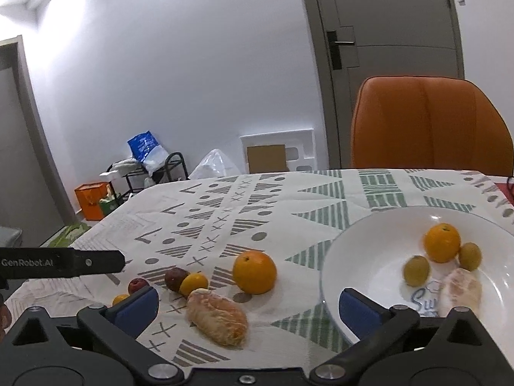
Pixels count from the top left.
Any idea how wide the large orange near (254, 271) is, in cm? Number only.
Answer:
4.0
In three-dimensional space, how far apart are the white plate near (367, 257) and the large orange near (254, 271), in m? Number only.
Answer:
0.105
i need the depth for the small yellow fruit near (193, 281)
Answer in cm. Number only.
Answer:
26.7
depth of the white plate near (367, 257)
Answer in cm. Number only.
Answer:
24.6
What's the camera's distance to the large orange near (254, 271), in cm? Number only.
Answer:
25.1
